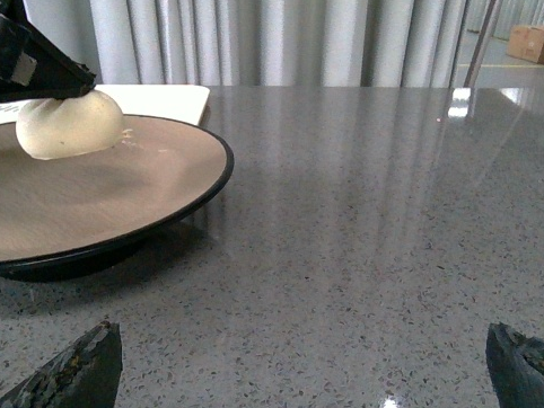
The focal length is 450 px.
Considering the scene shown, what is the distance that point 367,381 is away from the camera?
0.190m

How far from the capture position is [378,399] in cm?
18.2

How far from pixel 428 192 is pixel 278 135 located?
0.593 feet

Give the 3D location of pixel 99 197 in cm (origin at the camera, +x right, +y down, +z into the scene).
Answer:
(-11.5, -0.4, 29.7)

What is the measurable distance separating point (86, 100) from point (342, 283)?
19.4cm

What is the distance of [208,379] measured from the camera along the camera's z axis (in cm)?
18.9

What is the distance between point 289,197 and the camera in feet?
1.168

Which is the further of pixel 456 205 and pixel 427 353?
pixel 456 205

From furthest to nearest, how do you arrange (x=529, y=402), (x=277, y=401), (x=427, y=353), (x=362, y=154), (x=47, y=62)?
(x=362, y=154) > (x=47, y=62) > (x=427, y=353) > (x=277, y=401) > (x=529, y=402)

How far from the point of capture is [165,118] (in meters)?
0.364

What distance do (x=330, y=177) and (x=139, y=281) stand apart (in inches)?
7.97

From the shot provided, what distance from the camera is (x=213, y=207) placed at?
33.7 cm

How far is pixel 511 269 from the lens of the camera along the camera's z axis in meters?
0.271

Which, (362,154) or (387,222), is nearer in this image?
(387,222)

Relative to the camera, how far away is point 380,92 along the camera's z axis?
0.667 meters

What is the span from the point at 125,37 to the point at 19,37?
506 mm

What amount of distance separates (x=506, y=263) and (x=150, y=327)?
214mm

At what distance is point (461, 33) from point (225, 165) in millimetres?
563

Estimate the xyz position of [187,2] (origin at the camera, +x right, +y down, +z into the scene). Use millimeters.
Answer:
(-119, -283, 647)

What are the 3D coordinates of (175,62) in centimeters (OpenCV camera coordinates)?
(-14.3, -20.8, 67.2)

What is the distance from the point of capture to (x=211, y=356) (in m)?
0.200

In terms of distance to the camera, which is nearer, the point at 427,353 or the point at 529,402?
the point at 529,402

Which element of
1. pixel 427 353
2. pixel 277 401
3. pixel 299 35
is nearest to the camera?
pixel 277 401
